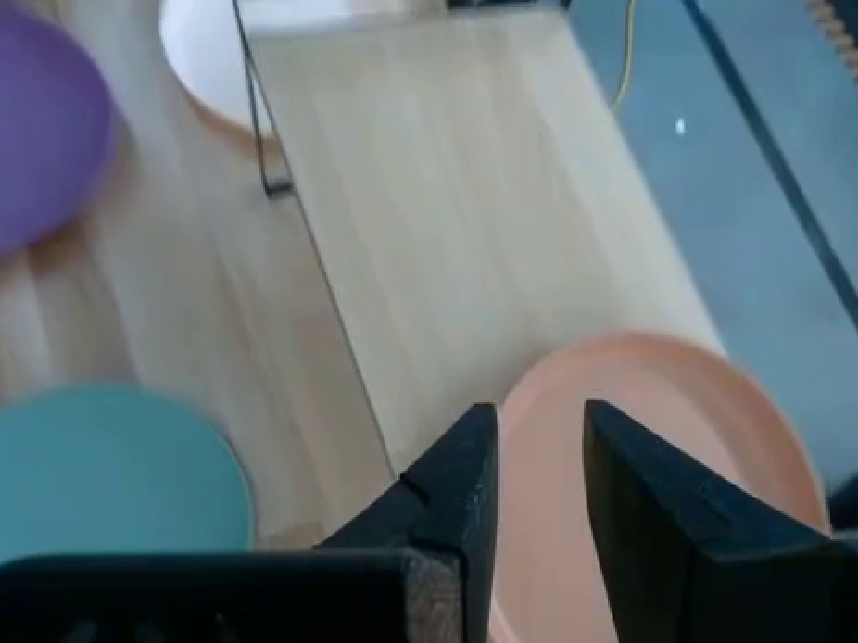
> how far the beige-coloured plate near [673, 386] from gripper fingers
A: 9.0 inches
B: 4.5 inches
A
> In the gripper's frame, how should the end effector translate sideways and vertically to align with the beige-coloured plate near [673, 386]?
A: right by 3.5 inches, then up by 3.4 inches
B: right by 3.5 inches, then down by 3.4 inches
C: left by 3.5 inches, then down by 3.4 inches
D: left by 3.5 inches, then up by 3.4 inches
B
